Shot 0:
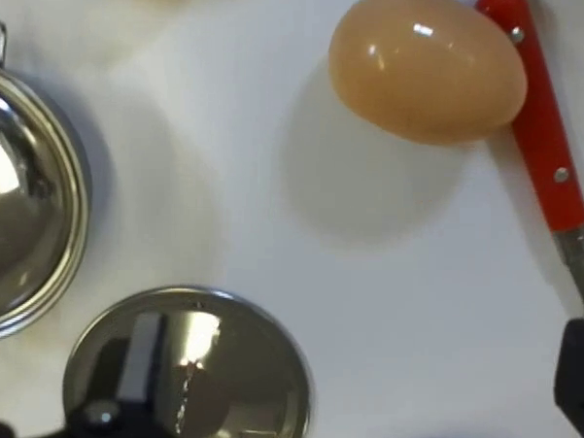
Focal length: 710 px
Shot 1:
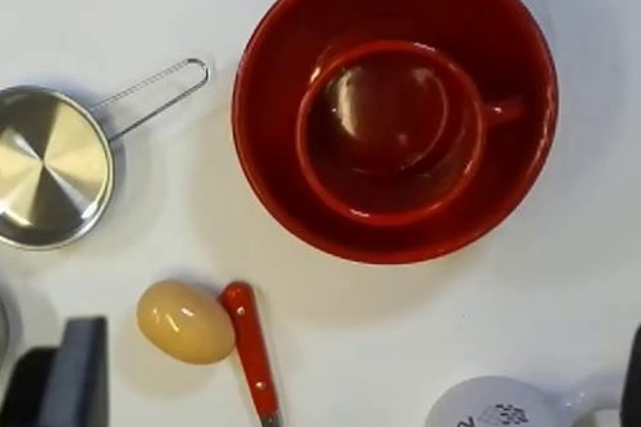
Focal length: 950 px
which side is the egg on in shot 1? Left.
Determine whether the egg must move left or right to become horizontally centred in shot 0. Left.
